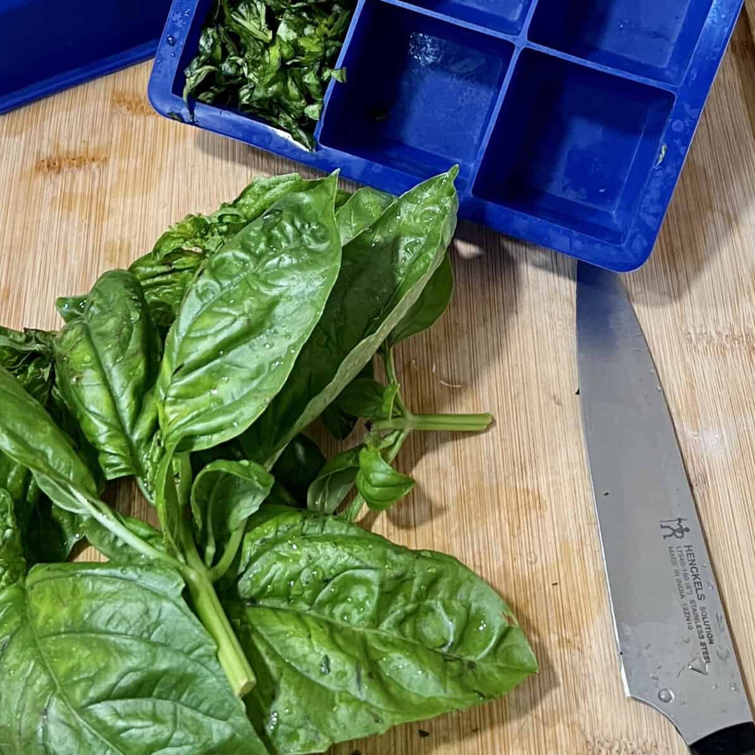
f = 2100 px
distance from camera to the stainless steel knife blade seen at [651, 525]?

Looks like 61.0 centimeters.

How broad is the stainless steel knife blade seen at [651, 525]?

Close to 2.8 centimeters.

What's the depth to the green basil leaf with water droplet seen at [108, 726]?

52.7 centimeters or so.

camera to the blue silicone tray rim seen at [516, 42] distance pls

63.3 centimeters from the camera.

